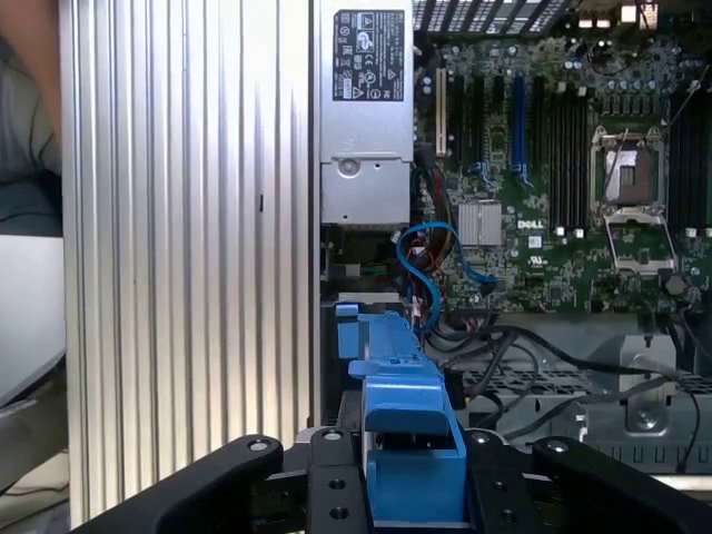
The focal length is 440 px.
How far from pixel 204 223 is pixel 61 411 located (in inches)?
11.54

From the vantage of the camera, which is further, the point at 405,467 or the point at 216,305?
the point at 216,305

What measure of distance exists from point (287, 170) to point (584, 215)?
0.31 metres

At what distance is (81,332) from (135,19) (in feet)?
1.12

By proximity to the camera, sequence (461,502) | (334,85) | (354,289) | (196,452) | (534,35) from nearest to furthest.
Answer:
1. (461,502)
2. (334,85)
3. (354,289)
4. (534,35)
5. (196,452)

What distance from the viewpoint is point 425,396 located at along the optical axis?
117mm

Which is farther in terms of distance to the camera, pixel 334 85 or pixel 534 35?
pixel 534 35

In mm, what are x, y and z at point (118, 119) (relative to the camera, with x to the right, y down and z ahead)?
(-254, -164, 468)

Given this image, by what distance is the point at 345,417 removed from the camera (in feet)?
0.46

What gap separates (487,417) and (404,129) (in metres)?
0.25

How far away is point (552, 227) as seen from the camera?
0.45 meters

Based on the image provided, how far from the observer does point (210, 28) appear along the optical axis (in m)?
0.47

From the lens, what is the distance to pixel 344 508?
0.09 meters

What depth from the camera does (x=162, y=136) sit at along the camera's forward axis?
0.47 m

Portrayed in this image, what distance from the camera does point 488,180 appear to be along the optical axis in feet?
1.48

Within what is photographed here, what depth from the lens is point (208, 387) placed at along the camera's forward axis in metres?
0.48

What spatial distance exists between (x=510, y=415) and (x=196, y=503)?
348mm

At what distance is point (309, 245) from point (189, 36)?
31.9cm

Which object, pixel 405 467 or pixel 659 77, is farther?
pixel 659 77

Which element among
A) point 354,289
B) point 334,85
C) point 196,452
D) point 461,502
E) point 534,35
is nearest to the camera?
point 461,502

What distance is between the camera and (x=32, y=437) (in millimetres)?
492

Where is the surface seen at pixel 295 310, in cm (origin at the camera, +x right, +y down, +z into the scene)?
(-6.4, 4.1, 47.5)

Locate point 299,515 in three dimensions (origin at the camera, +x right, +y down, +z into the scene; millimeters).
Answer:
(-14, 60, 109)
